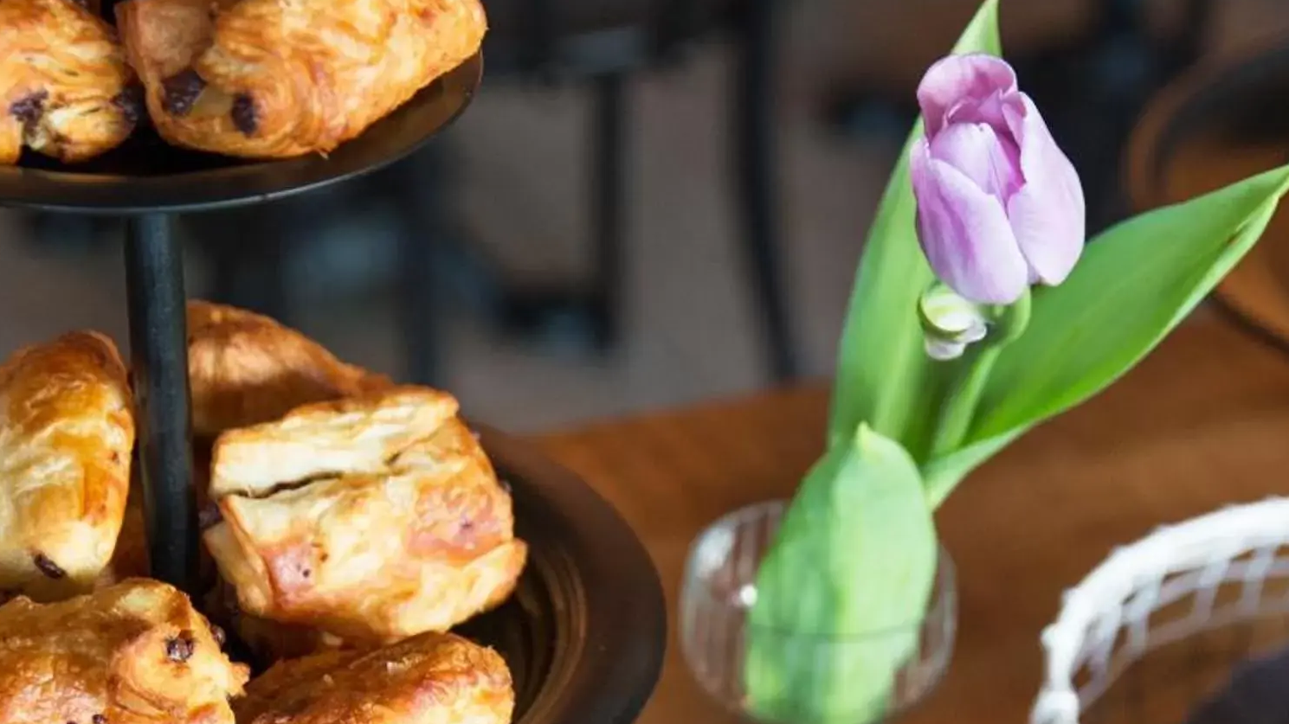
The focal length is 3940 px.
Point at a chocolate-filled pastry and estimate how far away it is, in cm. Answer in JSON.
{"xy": [299, 44], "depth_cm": 78.2}
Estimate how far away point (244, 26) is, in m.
0.776
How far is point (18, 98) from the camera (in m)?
0.773
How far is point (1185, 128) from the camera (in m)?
1.259
